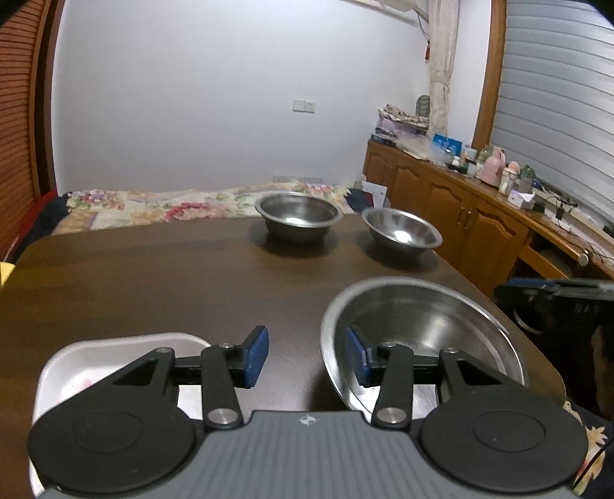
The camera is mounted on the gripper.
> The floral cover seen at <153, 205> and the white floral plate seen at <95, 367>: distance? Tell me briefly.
~112 cm
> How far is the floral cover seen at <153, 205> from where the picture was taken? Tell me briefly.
The camera is 110 cm from the floral cover seen at <153, 205>.
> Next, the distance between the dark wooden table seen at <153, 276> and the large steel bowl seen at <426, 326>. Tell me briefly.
I'd say 30 cm.
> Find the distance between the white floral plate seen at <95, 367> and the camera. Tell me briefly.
It's about 17 cm away.
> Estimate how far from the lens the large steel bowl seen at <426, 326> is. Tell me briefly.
Estimated at 24 cm.
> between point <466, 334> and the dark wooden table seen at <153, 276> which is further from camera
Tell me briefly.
The dark wooden table seen at <153, 276>.
